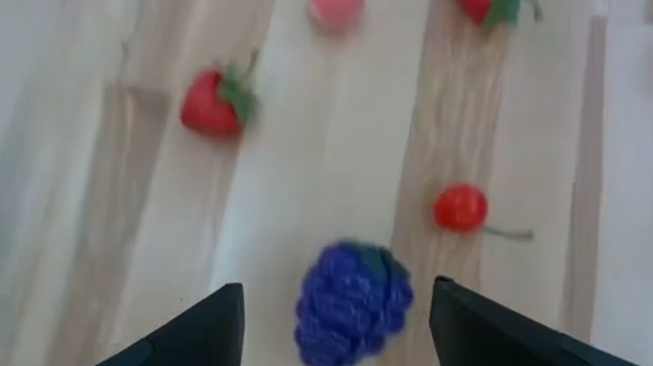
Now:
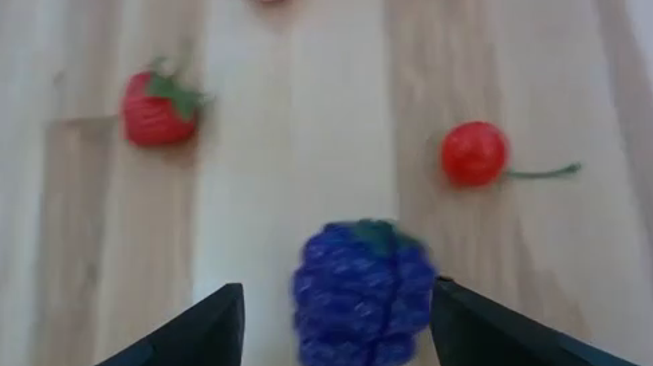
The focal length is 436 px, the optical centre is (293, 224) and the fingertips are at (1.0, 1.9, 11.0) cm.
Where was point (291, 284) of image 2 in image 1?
[302, 277]
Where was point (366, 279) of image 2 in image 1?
[364, 292]
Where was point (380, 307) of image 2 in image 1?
[369, 314]
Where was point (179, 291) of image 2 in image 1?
[204, 259]
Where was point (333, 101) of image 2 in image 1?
[361, 130]
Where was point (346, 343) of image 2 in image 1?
[334, 332]
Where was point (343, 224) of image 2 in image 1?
[355, 247]
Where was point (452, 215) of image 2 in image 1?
[433, 249]
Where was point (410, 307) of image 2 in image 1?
[391, 318]
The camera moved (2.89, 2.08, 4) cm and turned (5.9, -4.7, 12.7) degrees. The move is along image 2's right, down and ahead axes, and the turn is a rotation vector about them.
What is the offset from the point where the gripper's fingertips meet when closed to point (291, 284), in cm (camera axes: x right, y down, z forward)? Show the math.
In image 1: (302, 277)
Lens distortion: small
Corrected for the turn = (302, 277) rotated by (-5.9, 4.7, -12.7) degrees = (355, 316)
Disparity in x = 355 - 291 = 64 px
Pixels from centre = 355 - 293 = 62 px
Depth = (focal length * move right - pixels from centre * move ahead) / disparity = (436 * 2.89 - 62 * 4) / 64 = (1260.04 - 248) / 64 = 1012.04 / 64 = 15.8 cm
Right of the camera = (x - centre x) * depth / focal length = (291 - 293) * 15.8 / 436 = -0.1 cm
Down from the camera = (y - centre y) * depth / focal length = (284 - 224) * 15.8 / 436 = 2.2 cm
Offset = (right, down, depth) - fingertips = (-0.1, 2.2, 15.8) - (1.0, 1.9, 11.0) = (-1.1, 0.3, 4.8) cm
Between the fingers? no
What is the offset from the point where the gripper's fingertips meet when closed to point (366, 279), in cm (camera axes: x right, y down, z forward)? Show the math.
In image 1: (364, 292)
Lens distortion: small
Corrected for the turn = (364, 292) rotated by (-5.9, 4.7, -12.7) degrees = (422, 318)
Disparity in x = 422 - 366 = 56 px
Pixels from centre = 422 - 293 = 129 px
Depth = (focal length * move right - pixels from centre * move ahead) / disparity = (436 * 2.89 - 129 * 4) / 56 = (1260.04 - 516) / 56 = 744.04 / 56 = 13.3 cm
Right of the camera = (x - centre x) * depth / focal length = (366 - 293) * 13.3 / 436 = 2.2 cm
Down from the camera = (y - centre y) * depth / focal length = (279 - 224) * 13.3 / 436 = 1.7 cm
Offset = (right, down, depth) - fingertips = (2.2, 1.7, 13.3) - (1.0, 1.9, 11.0) = (1.2, -0.2, 2.3) cm
Between the fingers? no
